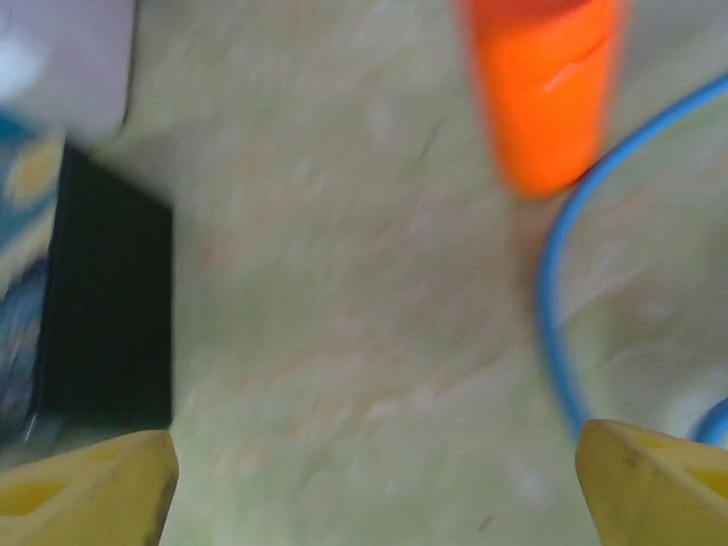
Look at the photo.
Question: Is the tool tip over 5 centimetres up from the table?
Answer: Yes

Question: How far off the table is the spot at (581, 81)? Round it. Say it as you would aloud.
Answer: Eight centimetres

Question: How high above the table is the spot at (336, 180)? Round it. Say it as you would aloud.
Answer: Zero centimetres

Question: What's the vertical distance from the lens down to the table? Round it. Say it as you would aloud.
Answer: Twenty-two centimetres

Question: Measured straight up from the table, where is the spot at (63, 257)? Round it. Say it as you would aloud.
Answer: Eight centimetres

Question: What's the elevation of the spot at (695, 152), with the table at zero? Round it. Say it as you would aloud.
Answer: Zero centimetres

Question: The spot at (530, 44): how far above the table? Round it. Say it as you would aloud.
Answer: Ten centimetres

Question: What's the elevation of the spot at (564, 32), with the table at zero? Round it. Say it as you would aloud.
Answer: Ten centimetres

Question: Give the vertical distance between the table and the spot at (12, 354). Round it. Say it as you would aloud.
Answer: Nine centimetres

